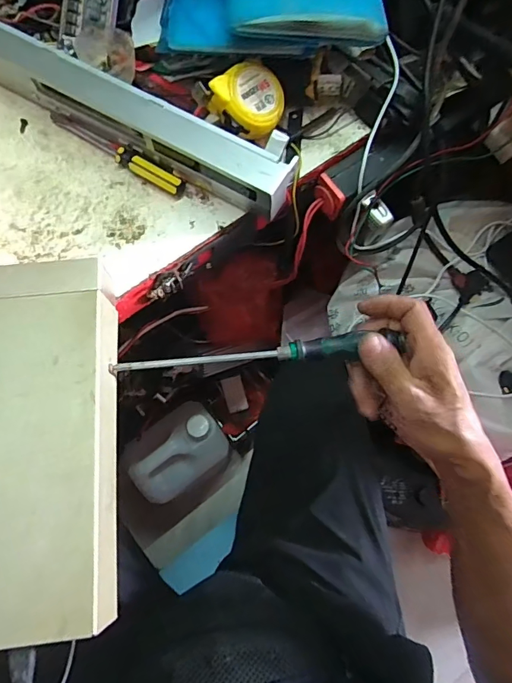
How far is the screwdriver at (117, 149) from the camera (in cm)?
45.3
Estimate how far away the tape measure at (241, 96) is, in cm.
44.7
